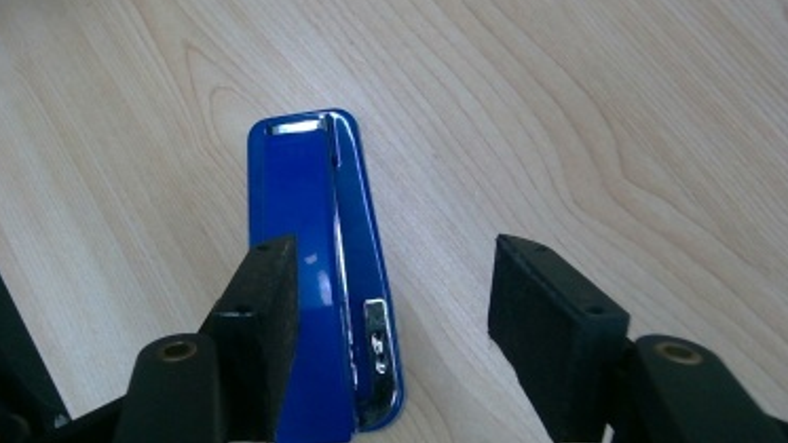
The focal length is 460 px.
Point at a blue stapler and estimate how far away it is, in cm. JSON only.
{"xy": [309, 186], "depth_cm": 17.8}
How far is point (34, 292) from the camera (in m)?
0.20
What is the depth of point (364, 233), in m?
0.19
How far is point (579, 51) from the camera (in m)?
0.21
